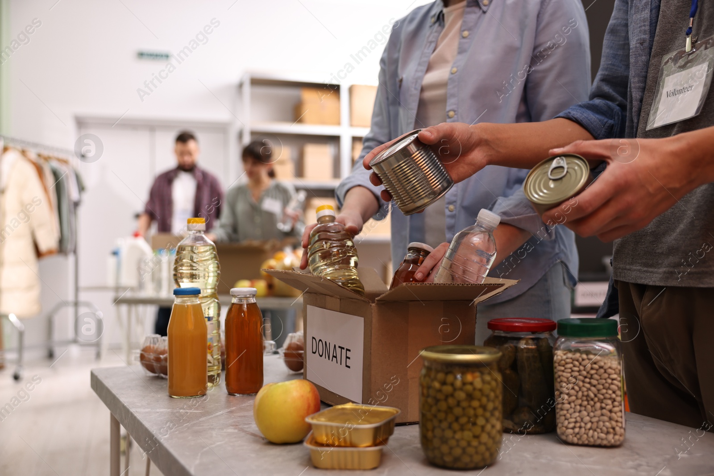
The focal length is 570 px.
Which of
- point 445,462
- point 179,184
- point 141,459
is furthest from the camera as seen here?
point 179,184

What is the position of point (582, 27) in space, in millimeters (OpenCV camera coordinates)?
(451, -420, 1140)

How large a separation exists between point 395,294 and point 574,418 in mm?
284

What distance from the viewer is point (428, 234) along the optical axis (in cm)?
129

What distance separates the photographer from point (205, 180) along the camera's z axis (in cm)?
483

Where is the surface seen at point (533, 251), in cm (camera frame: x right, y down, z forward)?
(36, 3, 116)

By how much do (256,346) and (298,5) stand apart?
534cm

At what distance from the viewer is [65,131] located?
530 cm

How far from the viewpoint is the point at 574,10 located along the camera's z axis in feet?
3.76

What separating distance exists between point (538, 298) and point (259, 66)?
198 inches

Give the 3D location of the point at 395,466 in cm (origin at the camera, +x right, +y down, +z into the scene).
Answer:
(5, 27, 68)

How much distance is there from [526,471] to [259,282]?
7.78ft

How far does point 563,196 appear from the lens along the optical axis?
0.67 m

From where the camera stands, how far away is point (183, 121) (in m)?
5.51

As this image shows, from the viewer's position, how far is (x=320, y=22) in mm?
5789

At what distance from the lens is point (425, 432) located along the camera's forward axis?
0.68 meters

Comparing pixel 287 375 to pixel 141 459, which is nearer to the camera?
pixel 287 375

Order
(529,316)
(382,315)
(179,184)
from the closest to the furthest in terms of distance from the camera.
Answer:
1. (382,315)
2. (529,316)
3. (179,184)

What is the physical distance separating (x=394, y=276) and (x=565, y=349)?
32 cm

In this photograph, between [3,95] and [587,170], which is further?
[3,95]

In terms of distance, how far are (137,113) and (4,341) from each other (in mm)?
2315

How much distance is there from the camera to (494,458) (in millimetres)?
681

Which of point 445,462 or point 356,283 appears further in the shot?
point 356,283
